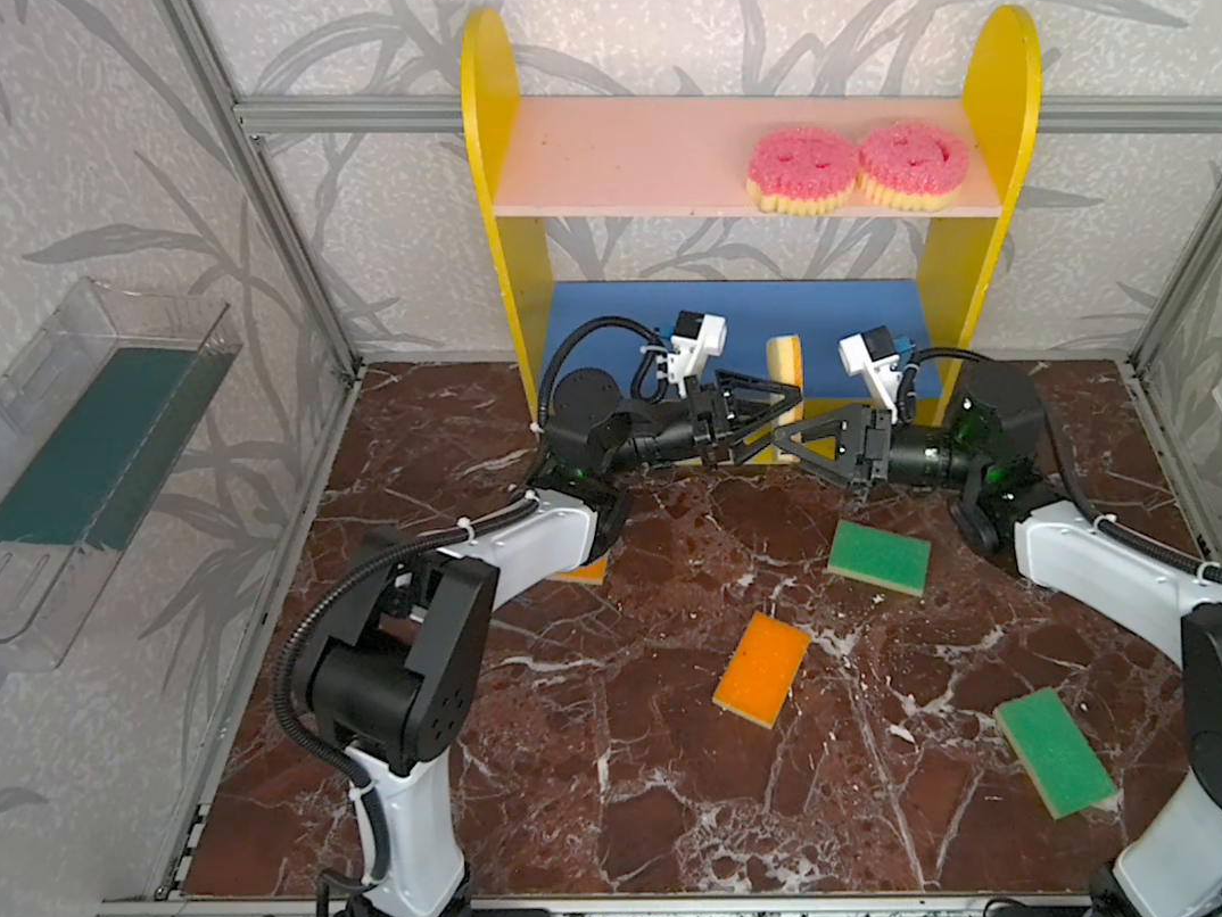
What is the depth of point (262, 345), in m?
1.071
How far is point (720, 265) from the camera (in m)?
1.162
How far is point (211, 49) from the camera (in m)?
0.896
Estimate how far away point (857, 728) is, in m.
0.891
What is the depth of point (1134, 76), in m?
0.960
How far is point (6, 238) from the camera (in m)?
0.682
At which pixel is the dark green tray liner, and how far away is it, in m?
(125, 435), 0.661 m
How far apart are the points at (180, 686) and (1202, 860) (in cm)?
96.2
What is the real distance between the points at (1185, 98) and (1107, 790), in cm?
77.0
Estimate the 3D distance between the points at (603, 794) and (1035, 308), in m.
0.887
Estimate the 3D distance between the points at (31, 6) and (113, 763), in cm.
68.3
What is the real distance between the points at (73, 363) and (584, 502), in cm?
47.9
